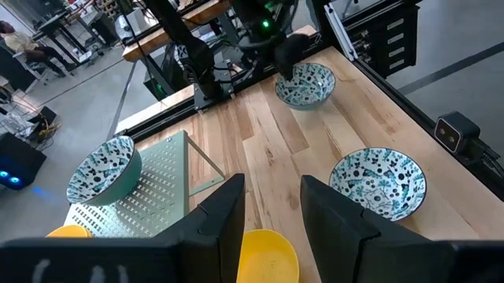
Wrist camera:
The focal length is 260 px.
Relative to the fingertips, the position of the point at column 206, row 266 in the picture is lower.
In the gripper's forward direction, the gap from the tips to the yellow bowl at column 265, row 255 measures 22.6 cm.
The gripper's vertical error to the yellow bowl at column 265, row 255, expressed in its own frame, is 25.3 cm down.
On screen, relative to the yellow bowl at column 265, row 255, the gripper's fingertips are higher.
